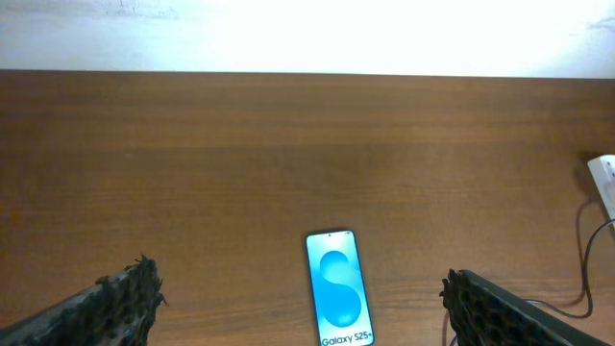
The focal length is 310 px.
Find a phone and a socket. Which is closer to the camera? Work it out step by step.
Phone: at (338, 287), depth ≈ 44.4 cm
Socket: at (601, 164), depth ≈ 55.4 cm
Compare the depths: 44.4 < 55.4
Closer to the camera: phone
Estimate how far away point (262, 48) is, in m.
0.523
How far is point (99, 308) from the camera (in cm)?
7.1
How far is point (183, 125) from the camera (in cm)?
52.0
